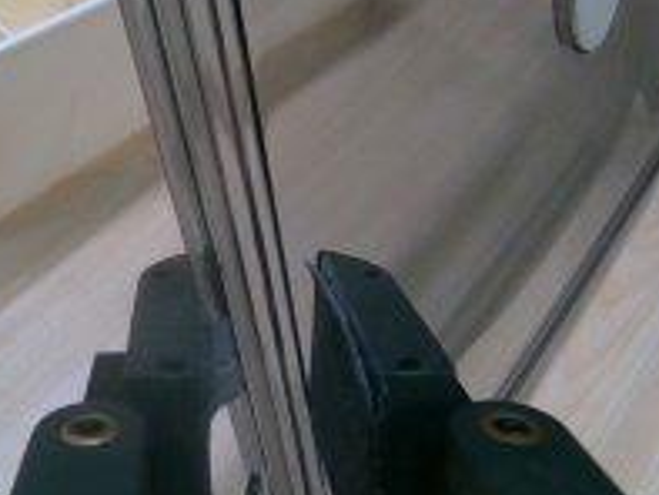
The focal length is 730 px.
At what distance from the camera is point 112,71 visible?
8.71 inches

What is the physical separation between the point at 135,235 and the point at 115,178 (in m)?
0.027

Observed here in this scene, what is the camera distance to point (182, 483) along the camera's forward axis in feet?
0.253

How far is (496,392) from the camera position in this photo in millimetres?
259

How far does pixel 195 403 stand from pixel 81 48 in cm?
15.2

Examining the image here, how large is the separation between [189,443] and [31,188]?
0.180 m

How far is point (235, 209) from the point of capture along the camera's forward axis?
0.079 m

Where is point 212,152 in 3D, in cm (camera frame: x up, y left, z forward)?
(1.0, 1.3, 7.7)

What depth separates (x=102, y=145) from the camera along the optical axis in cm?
25.1

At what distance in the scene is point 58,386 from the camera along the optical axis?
204 mm

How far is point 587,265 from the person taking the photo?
30.8cm

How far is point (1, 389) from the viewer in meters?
0.197

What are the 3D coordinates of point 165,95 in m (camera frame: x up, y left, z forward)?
(0.016, 0.017, 0.075)

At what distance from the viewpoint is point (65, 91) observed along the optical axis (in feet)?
0.677

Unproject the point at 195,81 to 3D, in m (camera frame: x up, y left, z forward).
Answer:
(0.017, 0.014, 0.075)
